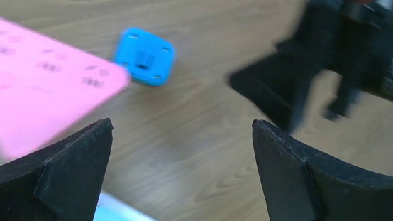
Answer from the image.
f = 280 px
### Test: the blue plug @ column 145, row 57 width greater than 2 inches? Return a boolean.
True

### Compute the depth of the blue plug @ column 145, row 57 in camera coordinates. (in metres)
0.321 metres

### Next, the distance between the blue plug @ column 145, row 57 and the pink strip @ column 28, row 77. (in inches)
4.8 inches

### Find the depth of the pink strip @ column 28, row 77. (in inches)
9.7 inches

